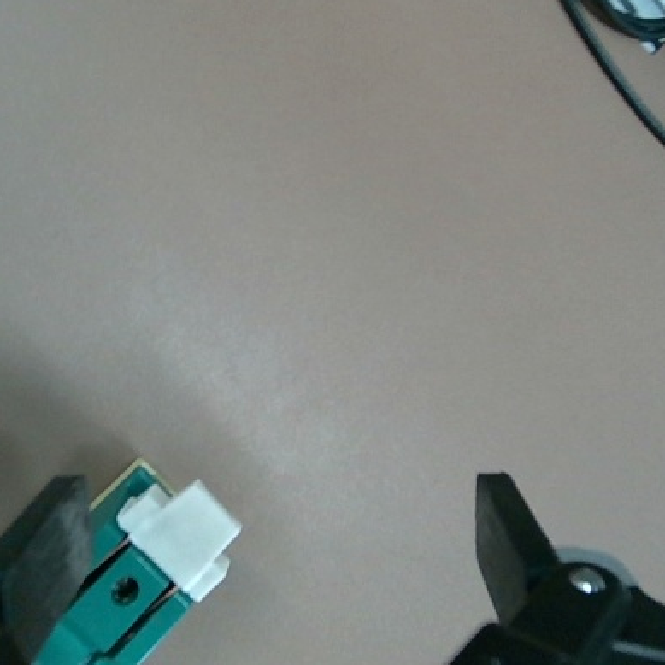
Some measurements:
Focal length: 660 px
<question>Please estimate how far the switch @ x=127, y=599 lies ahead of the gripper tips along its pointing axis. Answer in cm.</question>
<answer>Estimated 4.3 cm.</answer>
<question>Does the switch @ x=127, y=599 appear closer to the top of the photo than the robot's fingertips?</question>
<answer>No.</answer>
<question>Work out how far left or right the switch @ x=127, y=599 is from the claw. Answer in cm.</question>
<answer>Should be 5.4 cm left.</answer>
